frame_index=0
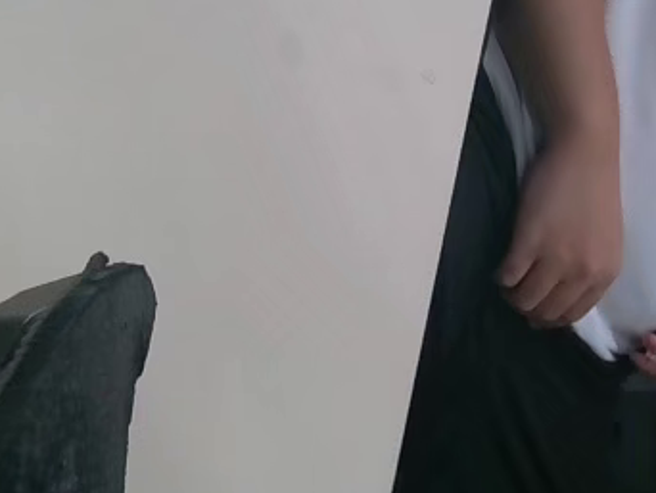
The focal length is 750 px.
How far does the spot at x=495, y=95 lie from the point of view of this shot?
Roughly 52.3 cm from the viewpoint.
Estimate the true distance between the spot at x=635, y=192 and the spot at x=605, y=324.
approx 11.2 cm
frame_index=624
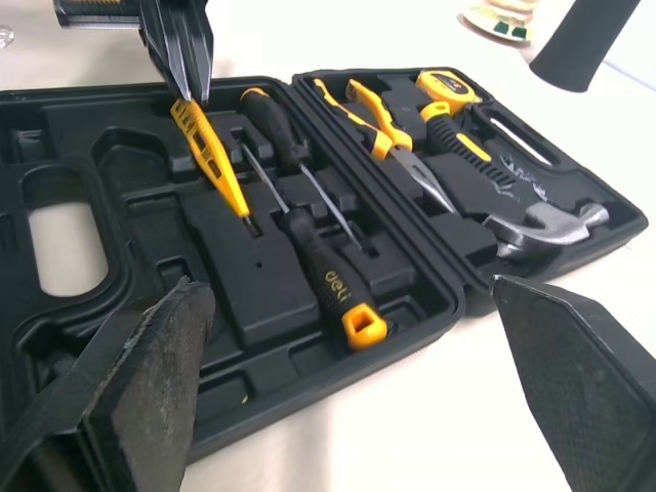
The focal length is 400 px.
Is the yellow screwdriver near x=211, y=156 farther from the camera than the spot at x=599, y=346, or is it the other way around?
Probably the yellow screwdriver near x=211, y=156.
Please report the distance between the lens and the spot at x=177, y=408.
Maybe 7.6 cm.
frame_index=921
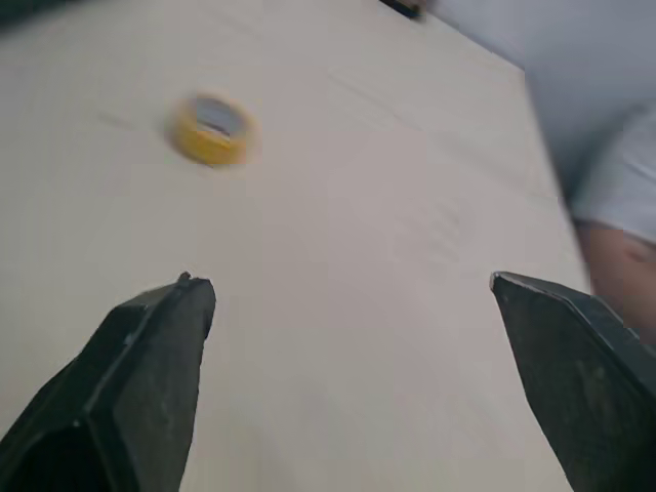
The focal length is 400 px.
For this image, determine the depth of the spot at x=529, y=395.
The spot at x=529, y=395 sits about 8.4 cm away.
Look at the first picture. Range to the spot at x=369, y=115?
22.9 cm from the camera.
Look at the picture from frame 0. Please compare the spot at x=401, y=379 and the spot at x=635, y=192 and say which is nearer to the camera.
the spot at x=401, y=379
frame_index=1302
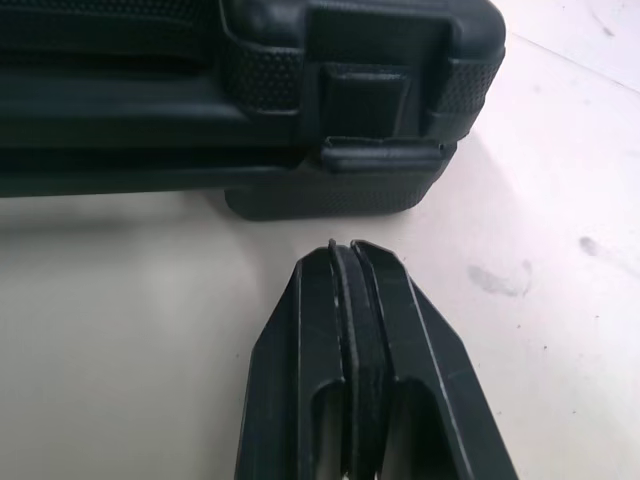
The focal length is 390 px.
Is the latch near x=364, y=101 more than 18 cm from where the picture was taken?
no
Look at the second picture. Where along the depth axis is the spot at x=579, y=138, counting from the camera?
I'd say 41.7 cm.
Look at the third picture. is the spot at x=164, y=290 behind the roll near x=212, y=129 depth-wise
no
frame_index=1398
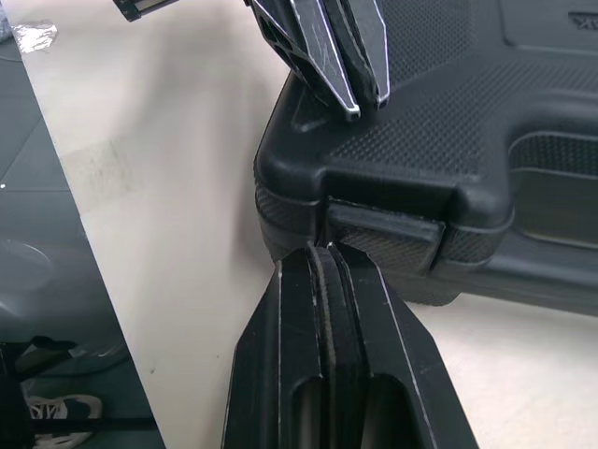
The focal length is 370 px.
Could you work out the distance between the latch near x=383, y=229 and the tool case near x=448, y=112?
Looks like 3.8 cm.
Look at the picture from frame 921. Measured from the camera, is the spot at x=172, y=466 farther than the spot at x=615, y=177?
no
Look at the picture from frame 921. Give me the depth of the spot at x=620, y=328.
Maybe 6.3 cm.
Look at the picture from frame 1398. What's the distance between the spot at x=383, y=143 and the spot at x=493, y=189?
About 2.8 cm apart.
